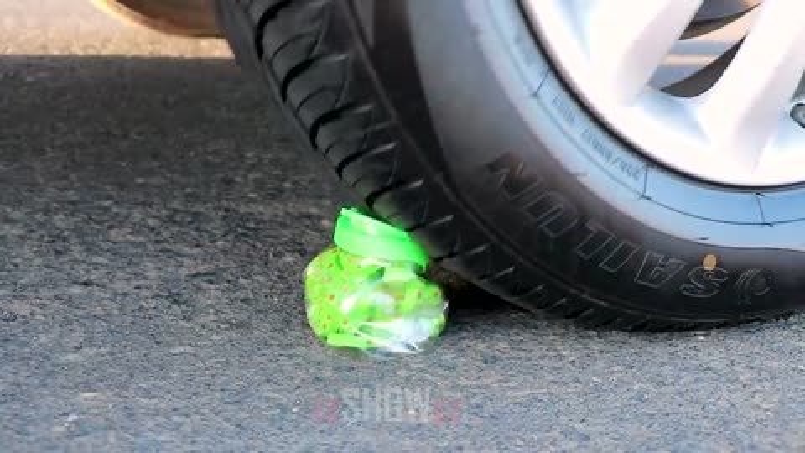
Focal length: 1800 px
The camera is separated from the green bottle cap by 35.8 in.
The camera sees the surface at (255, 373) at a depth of 34.2 in.
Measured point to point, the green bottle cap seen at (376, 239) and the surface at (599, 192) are 4.6 in apart.
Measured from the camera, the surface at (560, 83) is 34.6 in away.
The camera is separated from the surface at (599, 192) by 34.7 in.
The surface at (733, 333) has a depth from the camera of 36.6 in.
